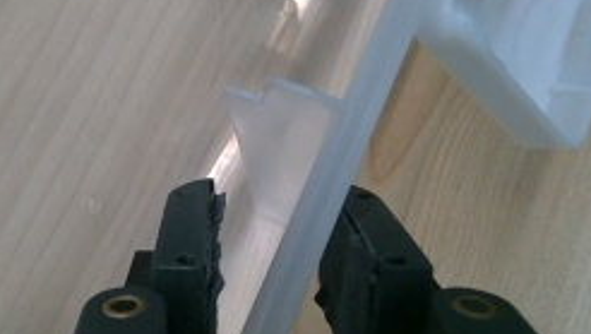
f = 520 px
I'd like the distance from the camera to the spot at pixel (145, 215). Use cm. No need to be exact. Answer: 17
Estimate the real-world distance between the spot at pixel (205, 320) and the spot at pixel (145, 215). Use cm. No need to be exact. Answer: 10
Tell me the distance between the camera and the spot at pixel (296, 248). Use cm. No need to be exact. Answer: 8
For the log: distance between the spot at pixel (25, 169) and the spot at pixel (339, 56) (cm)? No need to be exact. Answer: 12
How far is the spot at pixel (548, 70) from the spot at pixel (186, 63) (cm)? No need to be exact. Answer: 11
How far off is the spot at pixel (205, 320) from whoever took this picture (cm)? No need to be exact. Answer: 8
